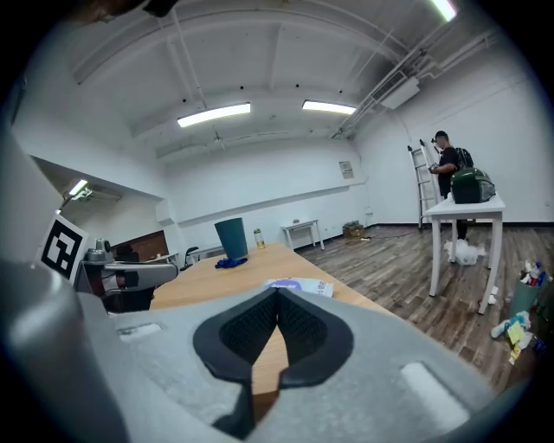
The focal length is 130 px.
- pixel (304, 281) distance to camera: 30.4 cm
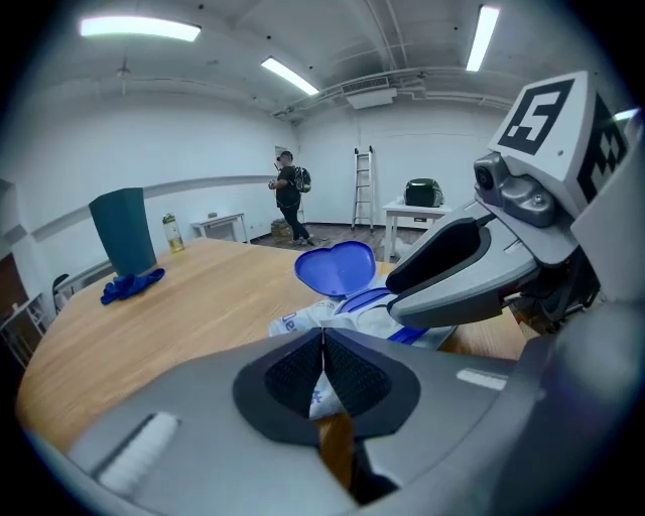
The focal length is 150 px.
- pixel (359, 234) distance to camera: 314.2 cm
